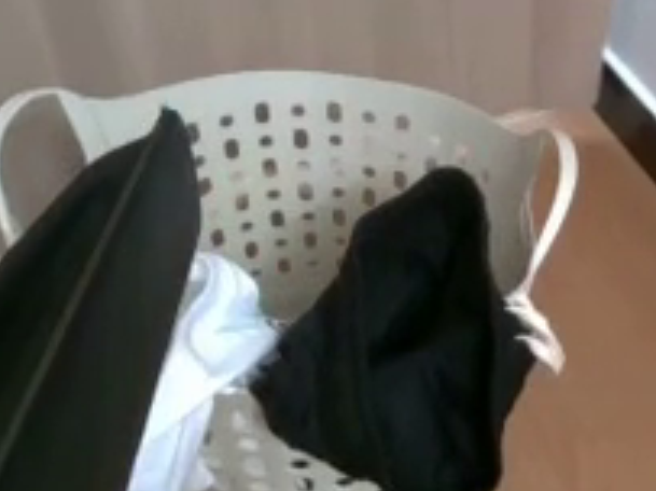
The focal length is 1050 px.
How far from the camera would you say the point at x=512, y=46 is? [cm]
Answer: 133.2 centimeters
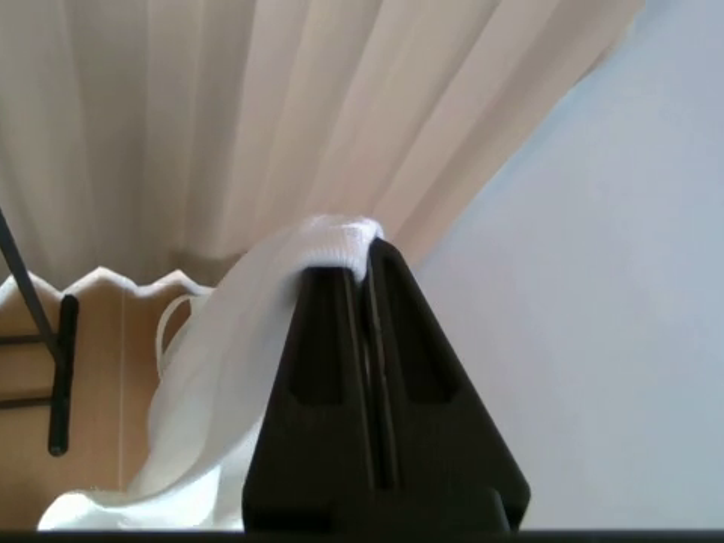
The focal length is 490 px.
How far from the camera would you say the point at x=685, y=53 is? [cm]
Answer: 78.0 centimeters
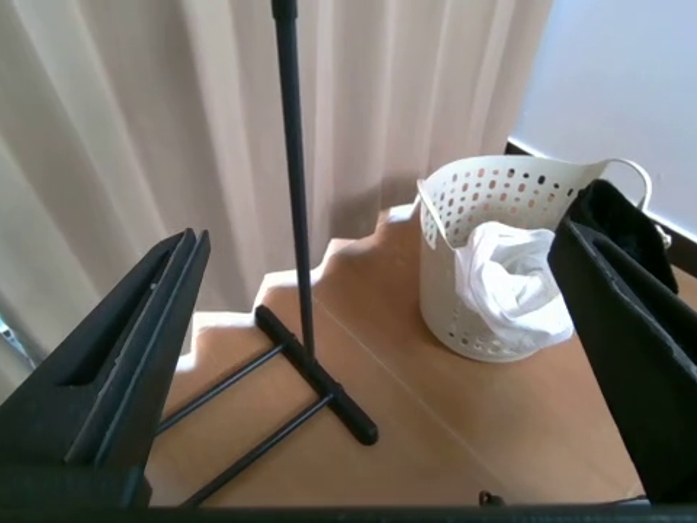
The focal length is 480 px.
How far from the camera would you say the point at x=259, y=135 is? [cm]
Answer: 92.4 centimeters
